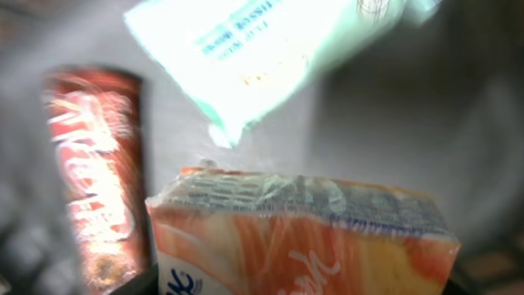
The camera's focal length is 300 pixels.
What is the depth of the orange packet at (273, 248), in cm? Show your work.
Real size ≈ 6.7 cm
Edge pixels: (157, 248), (458, 248)
Size in pixels = 458 − 157 = 301 px
Distance = focal length × real size / size in pixels = 300 × 6.7 / 301 = 6.7 cm
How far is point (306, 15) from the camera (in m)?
0.132
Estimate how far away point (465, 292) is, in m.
0.068
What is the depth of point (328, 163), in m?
0.174
